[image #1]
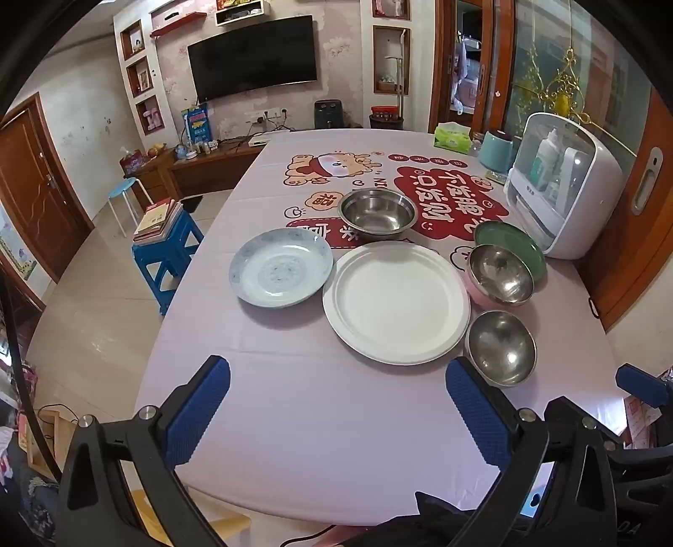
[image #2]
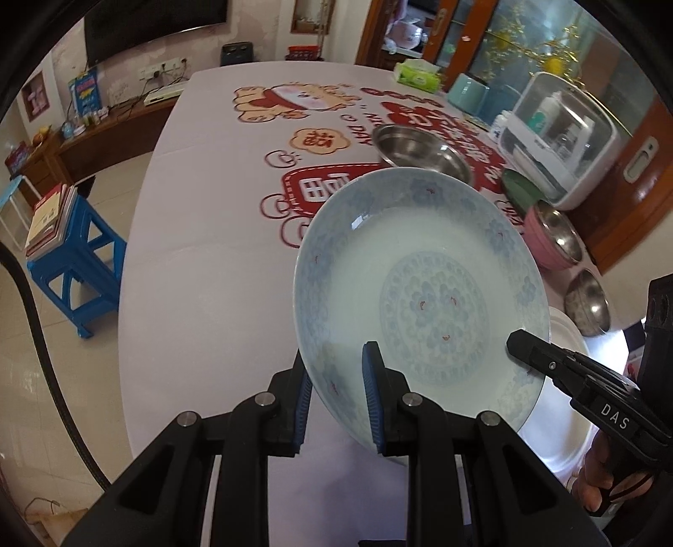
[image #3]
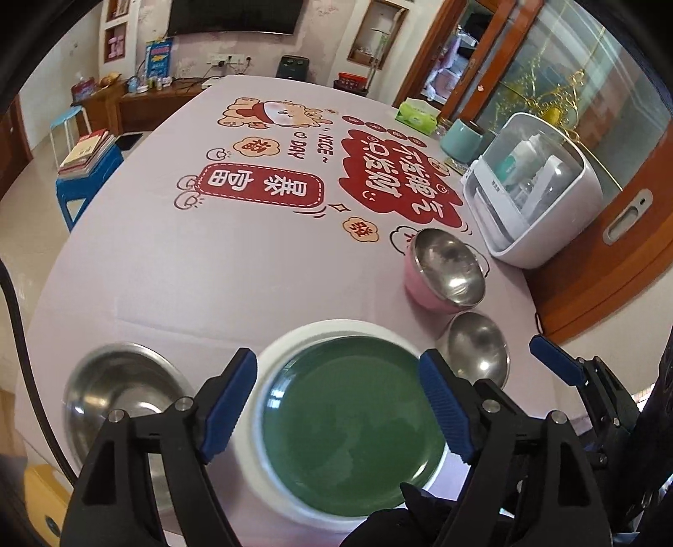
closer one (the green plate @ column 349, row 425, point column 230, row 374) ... Point column 230, row 374.
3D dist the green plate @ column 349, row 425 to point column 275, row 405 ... 6.9 cm.
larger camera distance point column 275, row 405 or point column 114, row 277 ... Point column 114, row 277.
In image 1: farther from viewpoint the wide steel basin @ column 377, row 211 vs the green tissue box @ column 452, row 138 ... The green tissue box.
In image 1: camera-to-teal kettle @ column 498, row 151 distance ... 64.1 cm.
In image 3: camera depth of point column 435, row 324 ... 33.5 cm.
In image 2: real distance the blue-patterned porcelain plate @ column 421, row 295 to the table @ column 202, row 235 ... 21.5 cm.
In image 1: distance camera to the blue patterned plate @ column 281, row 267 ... 44.6 cm.
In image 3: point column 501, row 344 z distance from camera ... 27.9 cm.
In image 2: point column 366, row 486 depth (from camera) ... 15.9 cm.
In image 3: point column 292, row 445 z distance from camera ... 18.8 cm.
